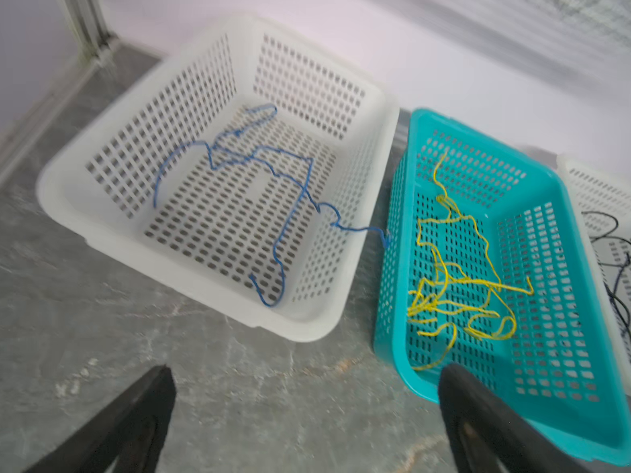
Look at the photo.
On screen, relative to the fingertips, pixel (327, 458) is lower.
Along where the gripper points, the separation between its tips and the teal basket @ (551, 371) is 15.4 centimetres.
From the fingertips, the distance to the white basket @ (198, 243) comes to 26.1 centimetres.
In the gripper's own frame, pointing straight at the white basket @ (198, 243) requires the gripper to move down.
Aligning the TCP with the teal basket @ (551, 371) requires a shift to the right.
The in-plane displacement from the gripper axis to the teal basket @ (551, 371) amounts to 30.4 centimetres to the right and 20.2 centimetres down.
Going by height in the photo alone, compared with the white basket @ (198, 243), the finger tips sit lower.
